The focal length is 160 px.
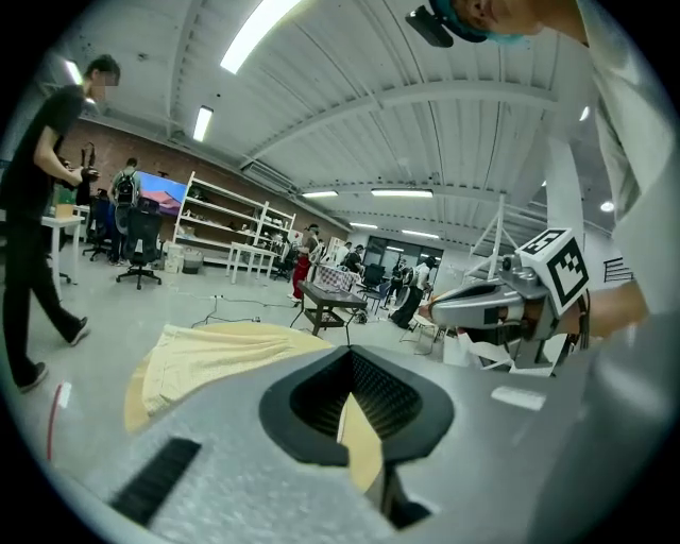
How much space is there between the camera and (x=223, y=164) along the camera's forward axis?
3.109 metres

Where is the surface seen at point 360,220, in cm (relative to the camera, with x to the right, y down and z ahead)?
(56.8, -166.9, 562.8)

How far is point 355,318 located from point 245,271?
313.1 cm

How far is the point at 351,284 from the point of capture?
3.613 meters

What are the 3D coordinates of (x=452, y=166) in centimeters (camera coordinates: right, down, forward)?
(168.2, -157.9, 198.7)

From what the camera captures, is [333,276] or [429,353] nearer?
[429,353]

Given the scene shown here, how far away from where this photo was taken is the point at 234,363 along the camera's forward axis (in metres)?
0.307

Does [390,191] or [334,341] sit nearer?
[334,341]

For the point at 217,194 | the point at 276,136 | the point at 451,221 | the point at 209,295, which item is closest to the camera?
the point at 209,295

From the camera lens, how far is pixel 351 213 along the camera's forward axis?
578.4 centimetres

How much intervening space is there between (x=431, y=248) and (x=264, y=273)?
207.07 inches

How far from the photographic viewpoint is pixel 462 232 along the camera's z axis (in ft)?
12.985

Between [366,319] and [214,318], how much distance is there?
2.377 metres

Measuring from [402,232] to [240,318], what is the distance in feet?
16.651

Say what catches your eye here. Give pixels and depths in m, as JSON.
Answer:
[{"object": "pants", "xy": [213, 355], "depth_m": 0.296}]

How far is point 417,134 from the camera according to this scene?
5.459ft

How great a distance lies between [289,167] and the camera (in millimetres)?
3478

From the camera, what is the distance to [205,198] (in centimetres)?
278.3
